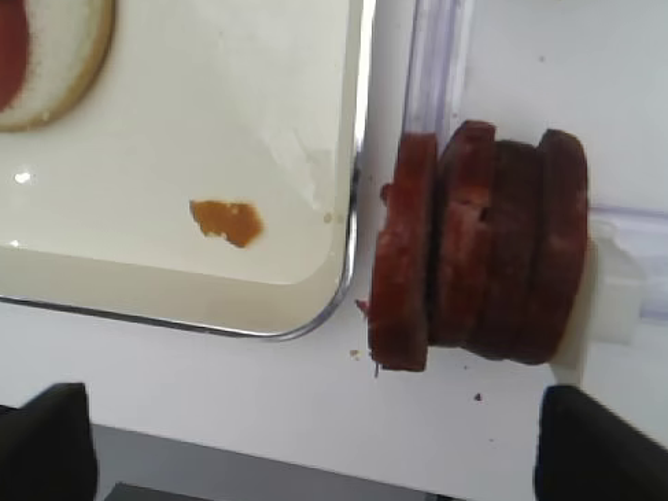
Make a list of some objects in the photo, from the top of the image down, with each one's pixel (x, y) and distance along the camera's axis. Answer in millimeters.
1. red meat slice: [515, 213], 154 mm
2. red meat slice: [462, 245], 153 mm
3. red meat slice: [557, 272], 153 mm
4. red meat slice: [398, 312], 150 mm

